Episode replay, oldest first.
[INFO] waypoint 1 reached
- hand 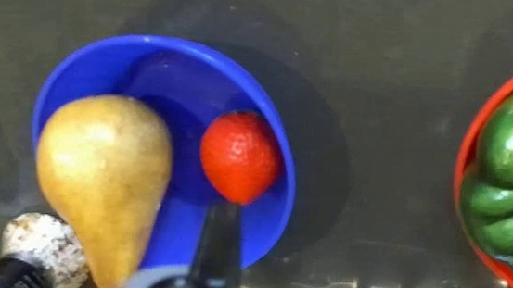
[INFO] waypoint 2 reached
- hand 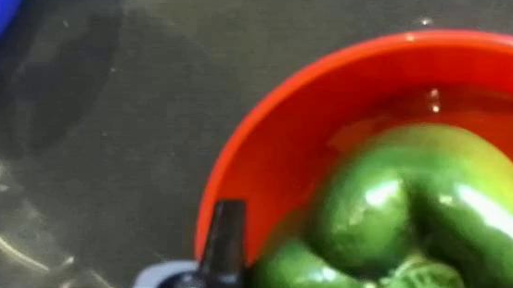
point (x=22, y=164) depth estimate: 264 mm
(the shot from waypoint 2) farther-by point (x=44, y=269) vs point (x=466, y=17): 79 mm
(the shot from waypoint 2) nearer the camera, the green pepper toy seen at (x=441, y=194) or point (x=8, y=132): The green pepper toy seen at (x=441, y=194)
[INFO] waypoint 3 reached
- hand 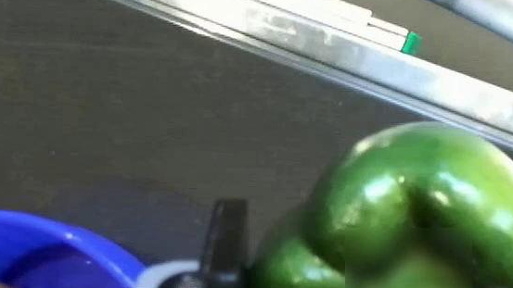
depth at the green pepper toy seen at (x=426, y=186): 136 mm
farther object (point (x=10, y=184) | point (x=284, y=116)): Point (x=10, y=184)
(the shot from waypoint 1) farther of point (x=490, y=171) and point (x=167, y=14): Point (x=167, y=14)
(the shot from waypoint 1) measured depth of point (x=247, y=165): 327 mm
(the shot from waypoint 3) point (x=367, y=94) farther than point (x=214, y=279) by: 107 mm
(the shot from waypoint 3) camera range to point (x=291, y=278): 139 mm
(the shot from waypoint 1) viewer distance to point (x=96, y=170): 326 mm
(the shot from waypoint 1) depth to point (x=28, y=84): 398 mm
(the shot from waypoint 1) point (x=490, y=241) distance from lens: 261 mm
